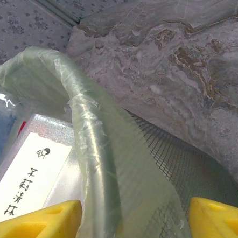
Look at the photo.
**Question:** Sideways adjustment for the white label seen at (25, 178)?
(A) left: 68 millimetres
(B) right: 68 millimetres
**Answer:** (A)

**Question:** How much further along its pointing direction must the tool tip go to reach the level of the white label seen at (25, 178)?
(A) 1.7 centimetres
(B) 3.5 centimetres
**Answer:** (B)

